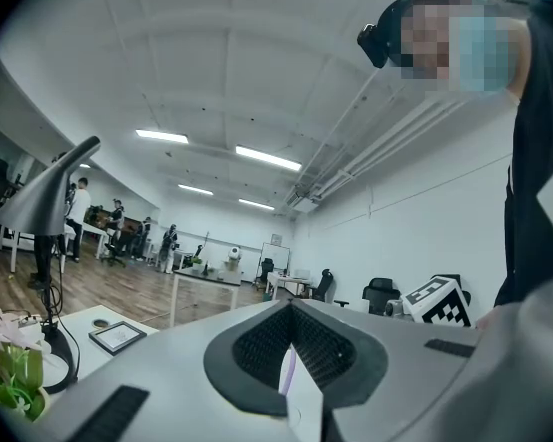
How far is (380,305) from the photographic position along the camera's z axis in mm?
1434

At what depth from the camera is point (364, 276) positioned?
6.821ft

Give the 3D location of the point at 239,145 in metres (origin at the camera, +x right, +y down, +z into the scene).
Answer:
(-0.654, -1.319, 2.471)

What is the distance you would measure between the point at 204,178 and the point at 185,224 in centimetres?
179.7

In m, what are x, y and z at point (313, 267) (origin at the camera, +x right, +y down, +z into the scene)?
(0.992, 1.260, 3.876)

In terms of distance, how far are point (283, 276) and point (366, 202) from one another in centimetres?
254.2

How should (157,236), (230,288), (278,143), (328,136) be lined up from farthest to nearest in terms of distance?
(157,236), (278,143), (328,136), (230,288)

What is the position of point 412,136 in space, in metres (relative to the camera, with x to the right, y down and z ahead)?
(1.598, -1.037, 1.271)

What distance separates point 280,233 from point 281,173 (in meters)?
2.27

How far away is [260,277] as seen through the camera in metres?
4.76

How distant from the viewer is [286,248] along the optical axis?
5348mm

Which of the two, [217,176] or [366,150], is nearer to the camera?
[366,150]

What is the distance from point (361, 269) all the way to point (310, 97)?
3030 millimetres

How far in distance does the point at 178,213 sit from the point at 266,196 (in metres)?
3.33

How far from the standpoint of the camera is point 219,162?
414.4cm

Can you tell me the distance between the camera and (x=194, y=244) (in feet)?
16.67

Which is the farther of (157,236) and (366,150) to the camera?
(157,236)

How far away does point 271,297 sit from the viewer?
11.232 ft

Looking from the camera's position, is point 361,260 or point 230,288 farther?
point 361,260

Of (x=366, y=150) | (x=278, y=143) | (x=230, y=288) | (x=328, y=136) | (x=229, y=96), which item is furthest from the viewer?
(x=278, y=143)

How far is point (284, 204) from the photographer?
16.493 ft

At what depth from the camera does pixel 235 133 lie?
3.15 metres

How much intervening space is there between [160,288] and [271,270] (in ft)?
10.71
